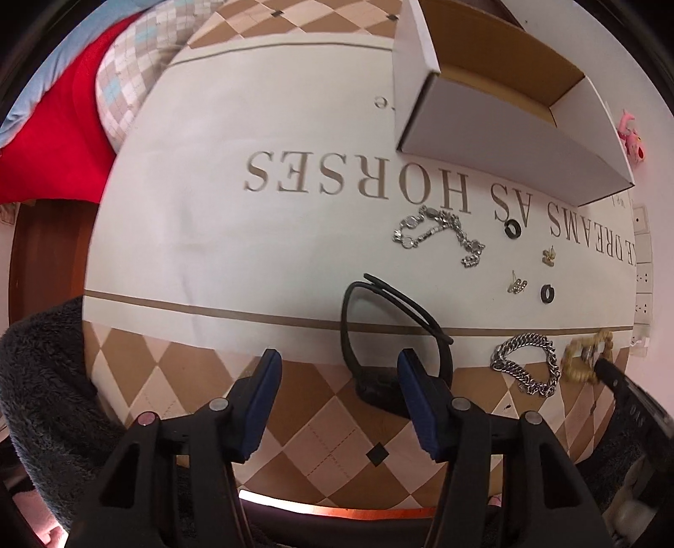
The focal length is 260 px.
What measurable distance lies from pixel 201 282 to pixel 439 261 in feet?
0.466

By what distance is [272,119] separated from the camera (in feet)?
0.473

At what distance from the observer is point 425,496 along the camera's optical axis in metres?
0.138

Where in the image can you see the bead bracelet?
(586, 358)

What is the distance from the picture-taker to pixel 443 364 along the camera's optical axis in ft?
0.427

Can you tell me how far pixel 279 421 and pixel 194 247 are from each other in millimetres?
118

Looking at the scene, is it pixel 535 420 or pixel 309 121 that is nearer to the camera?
pixel 535 420

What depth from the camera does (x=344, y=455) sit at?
0.138 meters

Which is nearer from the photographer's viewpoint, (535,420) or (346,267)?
(535,420)

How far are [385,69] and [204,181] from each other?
0.530 ft

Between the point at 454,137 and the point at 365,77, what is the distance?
90 millimetres

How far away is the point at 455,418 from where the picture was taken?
0.214ft

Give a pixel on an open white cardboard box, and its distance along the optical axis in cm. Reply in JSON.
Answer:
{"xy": [506, 139], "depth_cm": 10.6}

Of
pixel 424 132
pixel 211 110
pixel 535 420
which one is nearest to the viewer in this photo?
pixel 535 420

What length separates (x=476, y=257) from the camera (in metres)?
0.143

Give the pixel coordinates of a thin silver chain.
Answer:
(455, 221)

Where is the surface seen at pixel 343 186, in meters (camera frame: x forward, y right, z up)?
(0.144, 0.002, 0.058)

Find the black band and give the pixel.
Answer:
(379, 337)

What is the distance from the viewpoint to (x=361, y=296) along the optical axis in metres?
0.142

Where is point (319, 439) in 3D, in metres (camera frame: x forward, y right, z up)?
(0.138, -0.012, -0.093)

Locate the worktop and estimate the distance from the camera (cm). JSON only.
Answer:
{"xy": [236, 236], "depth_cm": 14.1}

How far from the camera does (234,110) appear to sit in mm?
144

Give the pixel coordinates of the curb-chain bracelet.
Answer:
[527, 367]
